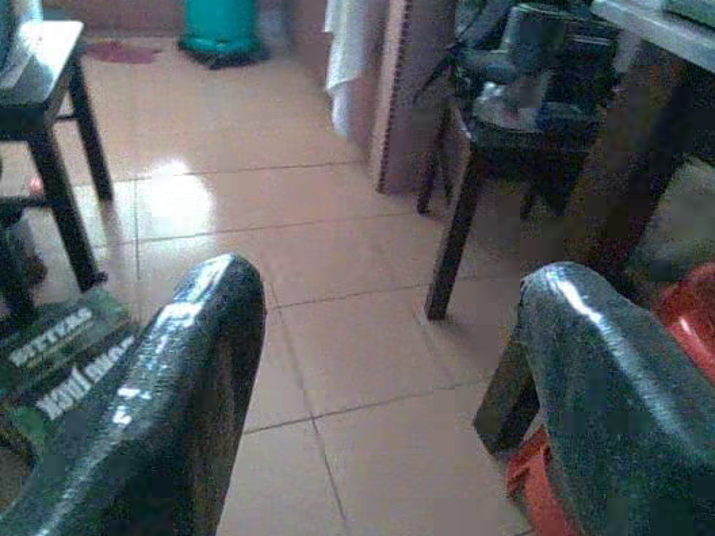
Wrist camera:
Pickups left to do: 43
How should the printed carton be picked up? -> Support it from underneath and grip it gently so the cardboard isn't crushed.
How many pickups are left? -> 43 pickups
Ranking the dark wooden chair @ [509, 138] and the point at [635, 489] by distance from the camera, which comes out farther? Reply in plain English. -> Between the dark wooden chair @ [509, 138] and the point at [635, 489], the object deeper in the scene is the dark wooden chair @ [509, 138].
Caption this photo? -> Two dark gripper fingers reach out over a shiny tiled floor with dark wooden furniture around it.
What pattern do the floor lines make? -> A grid of large tiles
